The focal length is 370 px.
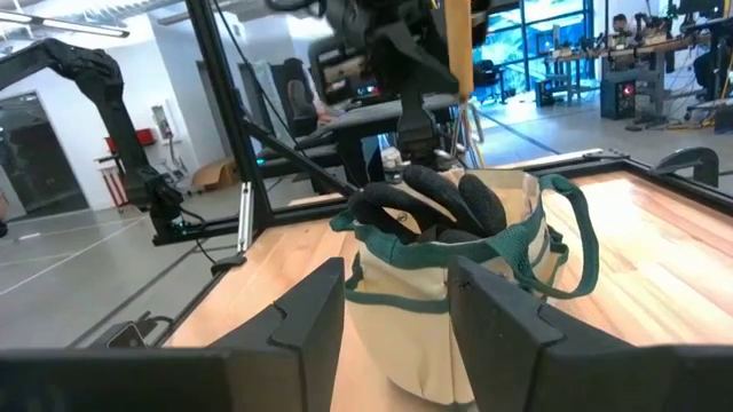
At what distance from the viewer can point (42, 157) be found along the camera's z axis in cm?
502.9

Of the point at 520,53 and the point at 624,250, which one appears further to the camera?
the point at 520,53

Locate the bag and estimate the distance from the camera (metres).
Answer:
[403, 325], 0.260 metres

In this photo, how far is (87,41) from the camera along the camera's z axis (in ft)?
15.70

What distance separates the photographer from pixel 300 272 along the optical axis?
563 mm

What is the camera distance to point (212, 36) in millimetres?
680

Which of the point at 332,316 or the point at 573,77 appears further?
the point at 573,77

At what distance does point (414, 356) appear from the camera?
268 millimetres

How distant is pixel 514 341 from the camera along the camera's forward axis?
68 mm

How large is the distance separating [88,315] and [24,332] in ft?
1.40

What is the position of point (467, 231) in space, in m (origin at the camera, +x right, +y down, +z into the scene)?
(0.070, 0.017, 0.248)

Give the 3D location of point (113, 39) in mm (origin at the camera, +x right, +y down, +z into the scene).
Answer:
(-3291, -2212, 4858)

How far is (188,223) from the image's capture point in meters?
0.86

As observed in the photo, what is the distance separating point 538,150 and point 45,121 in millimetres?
6164

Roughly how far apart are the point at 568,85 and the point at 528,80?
1.813ft

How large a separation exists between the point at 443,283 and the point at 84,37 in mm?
6247

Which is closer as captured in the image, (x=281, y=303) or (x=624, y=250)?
(x=281, y=303)

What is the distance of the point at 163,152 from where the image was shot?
5.35 metres
